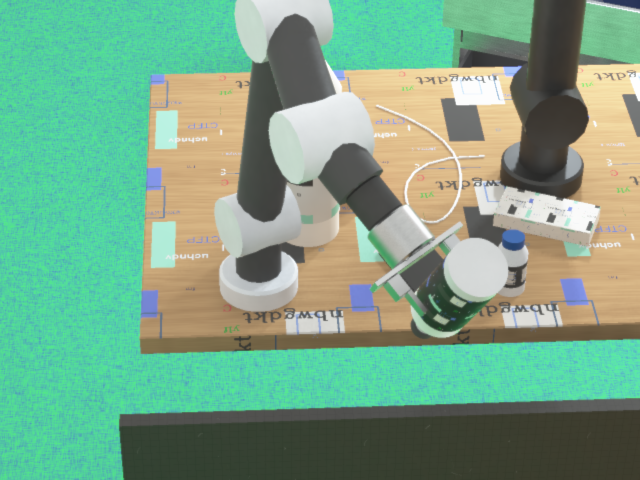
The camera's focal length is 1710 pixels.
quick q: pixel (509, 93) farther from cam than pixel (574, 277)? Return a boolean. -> true
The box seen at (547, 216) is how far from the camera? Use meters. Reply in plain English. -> The box seen at (547, 216) is at a depth of 2.40 m.
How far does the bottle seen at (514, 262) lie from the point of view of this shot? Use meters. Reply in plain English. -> The bottle seen at (514, 262) sits 2.26 m from the camera.
